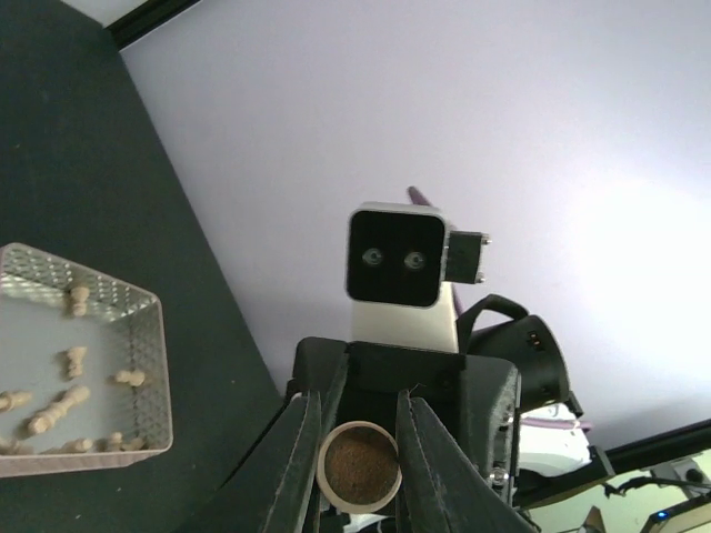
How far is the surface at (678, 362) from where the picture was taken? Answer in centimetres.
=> approximately 70.3 cm
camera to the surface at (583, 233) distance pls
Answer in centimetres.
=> approximately 69.4 cm
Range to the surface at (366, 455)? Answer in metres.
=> approximately 0.083 m
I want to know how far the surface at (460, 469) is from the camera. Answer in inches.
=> approximately 2.4 in
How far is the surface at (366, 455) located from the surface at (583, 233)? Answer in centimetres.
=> approximately 71.6 cm
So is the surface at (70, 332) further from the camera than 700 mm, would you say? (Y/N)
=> N
